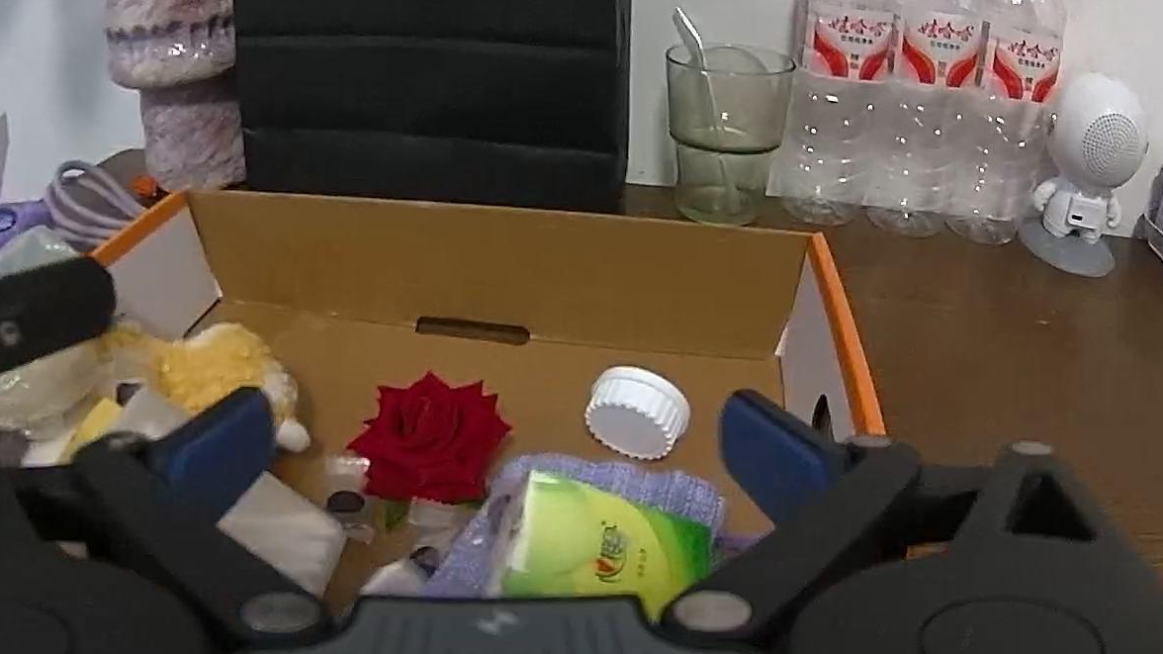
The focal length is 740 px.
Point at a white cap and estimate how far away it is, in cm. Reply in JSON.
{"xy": [642, 412], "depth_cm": 26.7}
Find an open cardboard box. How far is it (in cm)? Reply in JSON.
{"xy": [496, 261], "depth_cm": 35.2}
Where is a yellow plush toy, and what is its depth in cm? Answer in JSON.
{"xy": [219, 358], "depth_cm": 27.6}
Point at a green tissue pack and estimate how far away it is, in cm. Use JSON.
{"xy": [598, 543], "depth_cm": 20.1}
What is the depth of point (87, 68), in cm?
67.0
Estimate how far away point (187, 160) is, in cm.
53.5
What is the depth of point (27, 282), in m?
0.130
